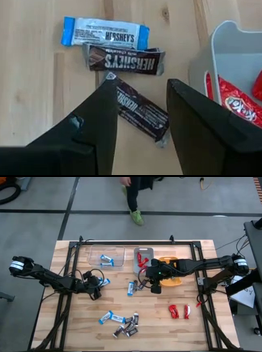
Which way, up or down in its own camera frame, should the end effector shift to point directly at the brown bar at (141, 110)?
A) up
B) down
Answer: B
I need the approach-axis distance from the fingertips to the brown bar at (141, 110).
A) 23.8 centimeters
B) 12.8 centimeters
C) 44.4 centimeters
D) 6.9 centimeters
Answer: B
